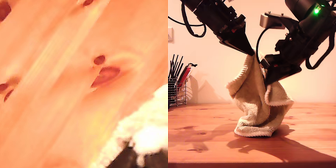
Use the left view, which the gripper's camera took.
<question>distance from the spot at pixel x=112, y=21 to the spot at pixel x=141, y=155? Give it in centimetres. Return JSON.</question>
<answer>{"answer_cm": 34.3}</answer>
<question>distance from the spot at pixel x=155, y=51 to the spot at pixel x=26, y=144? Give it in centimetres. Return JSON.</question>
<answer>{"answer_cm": 18.3}</answer>
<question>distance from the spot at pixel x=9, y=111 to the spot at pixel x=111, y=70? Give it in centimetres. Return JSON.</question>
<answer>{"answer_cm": 13.3}</answer>
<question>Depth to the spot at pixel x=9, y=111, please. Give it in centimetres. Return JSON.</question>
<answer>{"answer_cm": 42.1}</answer>
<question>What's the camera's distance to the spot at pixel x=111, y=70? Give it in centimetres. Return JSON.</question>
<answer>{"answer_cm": 40.1}</answer>
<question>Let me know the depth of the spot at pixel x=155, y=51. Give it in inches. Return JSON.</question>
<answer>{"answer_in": 15.5}</answer>
